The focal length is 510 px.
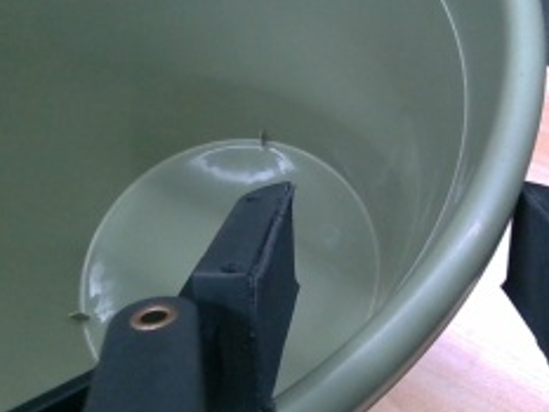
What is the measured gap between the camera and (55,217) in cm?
22.2

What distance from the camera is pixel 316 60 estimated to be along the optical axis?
19.7 centimetres

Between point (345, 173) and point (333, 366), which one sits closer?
point (333, 366)

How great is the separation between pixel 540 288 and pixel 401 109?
0.103 metres

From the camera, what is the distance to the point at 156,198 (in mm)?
228

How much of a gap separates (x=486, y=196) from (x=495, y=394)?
20.6cm

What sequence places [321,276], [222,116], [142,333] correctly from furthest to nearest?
[222,116] > [321,276] > [142,333]

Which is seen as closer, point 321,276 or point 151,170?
point 321,276

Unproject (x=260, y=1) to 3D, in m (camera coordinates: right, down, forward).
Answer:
(-0.005, -0.080, 0.198)

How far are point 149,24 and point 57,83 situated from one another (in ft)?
0.141

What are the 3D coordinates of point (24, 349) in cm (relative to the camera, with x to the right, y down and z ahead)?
(-8.7, 5.1, 20.1)

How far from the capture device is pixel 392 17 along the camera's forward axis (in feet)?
0.548

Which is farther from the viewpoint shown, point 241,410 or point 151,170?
point 151,170

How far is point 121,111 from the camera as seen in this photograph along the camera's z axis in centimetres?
22.5

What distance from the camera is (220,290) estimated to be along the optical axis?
72mm

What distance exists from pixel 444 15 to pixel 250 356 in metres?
0.120

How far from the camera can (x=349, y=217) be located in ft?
0.674

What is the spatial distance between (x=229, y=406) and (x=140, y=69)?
176 millimetres

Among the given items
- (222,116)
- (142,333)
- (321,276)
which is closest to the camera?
(142,333)

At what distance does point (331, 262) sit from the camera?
201 millimetres

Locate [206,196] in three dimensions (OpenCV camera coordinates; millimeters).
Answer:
(-28, -4, 223)

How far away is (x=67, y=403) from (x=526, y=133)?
3.19 inches

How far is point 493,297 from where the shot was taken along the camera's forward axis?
0.873 ft
